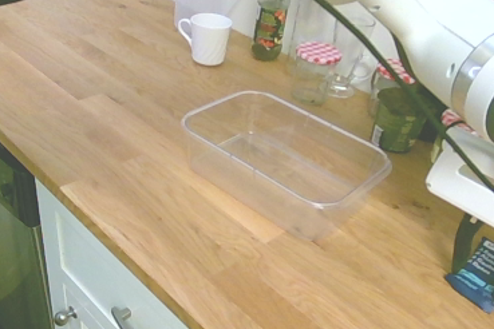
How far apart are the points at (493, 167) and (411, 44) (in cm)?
16.3
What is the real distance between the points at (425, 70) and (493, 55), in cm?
7.3
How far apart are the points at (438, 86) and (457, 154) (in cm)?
12.9
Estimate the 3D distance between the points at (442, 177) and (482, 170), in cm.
4.5
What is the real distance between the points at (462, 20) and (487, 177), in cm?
18.2
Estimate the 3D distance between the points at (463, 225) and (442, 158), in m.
0.083
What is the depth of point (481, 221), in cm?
57.6
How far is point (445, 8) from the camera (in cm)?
46.1
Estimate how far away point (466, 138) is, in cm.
56.0
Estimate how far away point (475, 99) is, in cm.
41.7
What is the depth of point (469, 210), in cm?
57.6
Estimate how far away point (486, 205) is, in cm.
55.8
